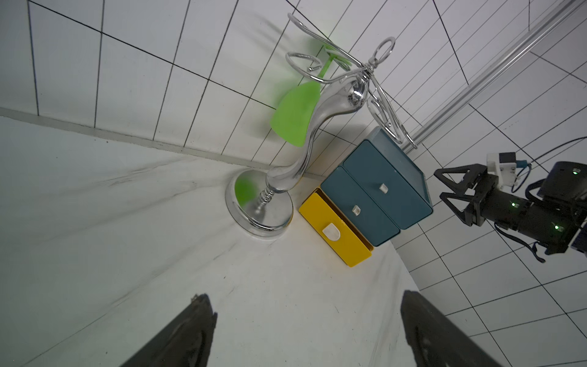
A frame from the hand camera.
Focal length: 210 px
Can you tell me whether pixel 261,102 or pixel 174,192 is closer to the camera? pixel 174,192
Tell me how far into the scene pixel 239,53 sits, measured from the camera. 34.3 cm
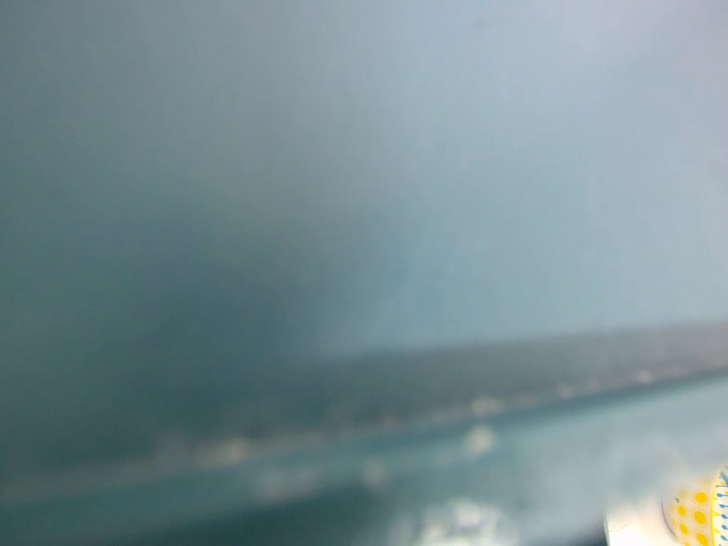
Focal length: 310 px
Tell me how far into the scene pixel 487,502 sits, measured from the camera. 7.5 cm
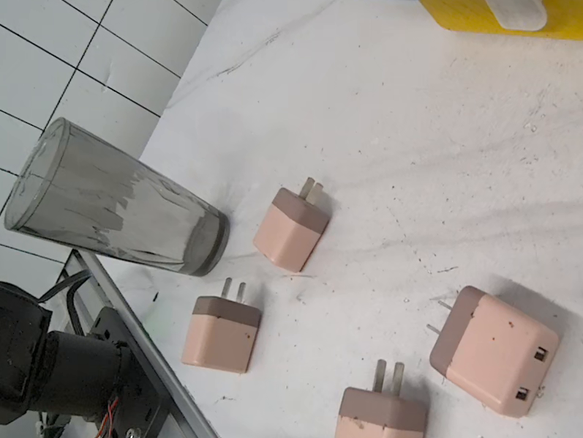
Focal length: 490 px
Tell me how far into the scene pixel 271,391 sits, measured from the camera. 34.3 cm
